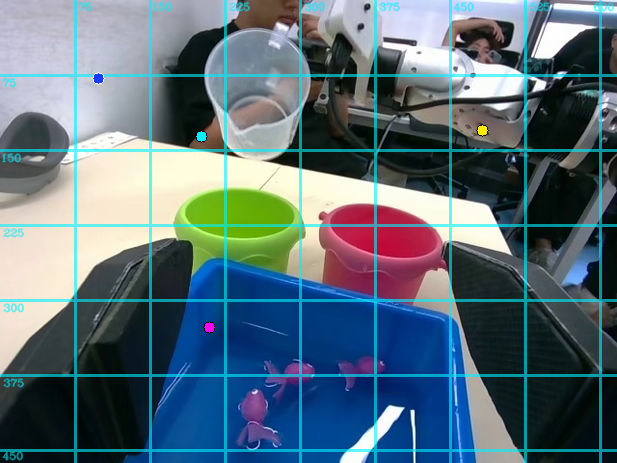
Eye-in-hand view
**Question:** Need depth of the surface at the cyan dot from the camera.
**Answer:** 918 mm or so.

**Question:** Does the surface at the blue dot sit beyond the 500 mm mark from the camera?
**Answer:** yes

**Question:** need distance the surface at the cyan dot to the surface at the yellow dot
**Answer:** Around 721 mm.

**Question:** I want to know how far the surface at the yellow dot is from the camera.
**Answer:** Maybe 341 mm.

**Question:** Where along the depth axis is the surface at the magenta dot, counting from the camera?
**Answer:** The depth is 302 mm.

